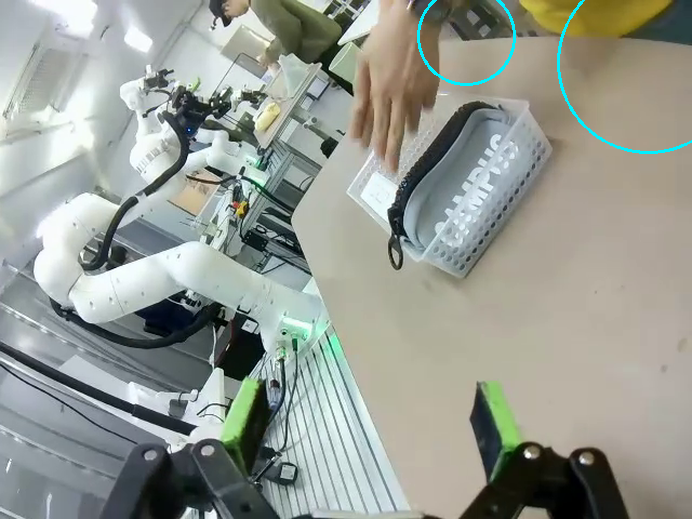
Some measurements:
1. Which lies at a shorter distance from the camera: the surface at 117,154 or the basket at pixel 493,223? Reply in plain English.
The basket at pixel 493,223 is closer to the camera.
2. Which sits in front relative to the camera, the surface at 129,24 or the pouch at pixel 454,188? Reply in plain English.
The pouch at pixel 454,188.
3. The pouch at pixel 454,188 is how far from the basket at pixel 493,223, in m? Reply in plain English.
It's about 0.06 m.
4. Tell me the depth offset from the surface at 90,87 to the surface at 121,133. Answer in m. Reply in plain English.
It's 1.29 m deeper.
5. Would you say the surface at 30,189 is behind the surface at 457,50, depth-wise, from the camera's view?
yes
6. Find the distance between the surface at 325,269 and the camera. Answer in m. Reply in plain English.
It's 0.87 m away.
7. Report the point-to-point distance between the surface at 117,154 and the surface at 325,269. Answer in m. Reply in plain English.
5.11 m
